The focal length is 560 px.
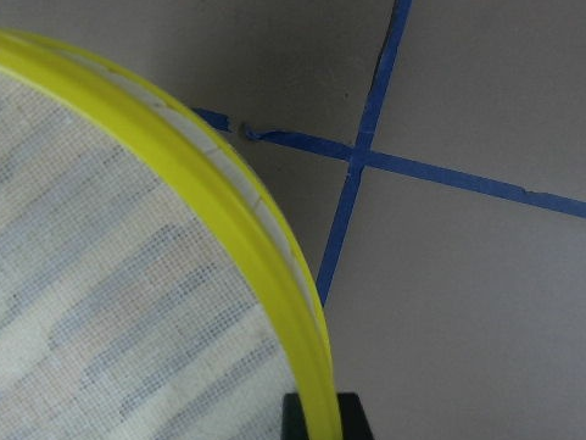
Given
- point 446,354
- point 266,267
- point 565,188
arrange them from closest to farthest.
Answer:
point 266,267 < point 565,188 < point 446,354

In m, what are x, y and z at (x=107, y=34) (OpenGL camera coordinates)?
(-0.110, 0.110, -0.333)

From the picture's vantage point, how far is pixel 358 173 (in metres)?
0.358

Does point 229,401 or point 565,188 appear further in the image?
point 565,188

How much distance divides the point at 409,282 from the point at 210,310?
24.2 cm

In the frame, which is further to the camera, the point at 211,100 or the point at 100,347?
the point at 211,100

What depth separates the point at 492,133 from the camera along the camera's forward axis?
1.156 ft

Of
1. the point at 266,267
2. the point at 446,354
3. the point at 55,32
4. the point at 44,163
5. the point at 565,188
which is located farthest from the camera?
the point at 446,354

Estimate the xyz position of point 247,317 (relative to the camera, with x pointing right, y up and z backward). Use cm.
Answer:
(-1.3, -2.7, -15.8)

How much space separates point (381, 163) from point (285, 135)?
2.49 inches

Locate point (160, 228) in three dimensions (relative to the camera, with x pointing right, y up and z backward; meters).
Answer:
(-0.037, -0.002, -0.157)

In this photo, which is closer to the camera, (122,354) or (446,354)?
(122,354)

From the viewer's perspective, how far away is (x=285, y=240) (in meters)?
0.130

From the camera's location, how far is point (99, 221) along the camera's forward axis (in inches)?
6.27

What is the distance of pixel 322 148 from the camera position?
353mm

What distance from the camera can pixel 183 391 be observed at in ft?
0.544

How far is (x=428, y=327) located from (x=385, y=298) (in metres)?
0.037

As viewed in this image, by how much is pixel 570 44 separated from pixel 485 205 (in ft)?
0.353

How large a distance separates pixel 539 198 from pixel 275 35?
0.195 meters

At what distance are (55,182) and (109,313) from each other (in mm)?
41

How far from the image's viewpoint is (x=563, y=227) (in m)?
0.370

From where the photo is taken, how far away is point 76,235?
161mm

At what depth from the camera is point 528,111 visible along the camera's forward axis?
349 millimetres
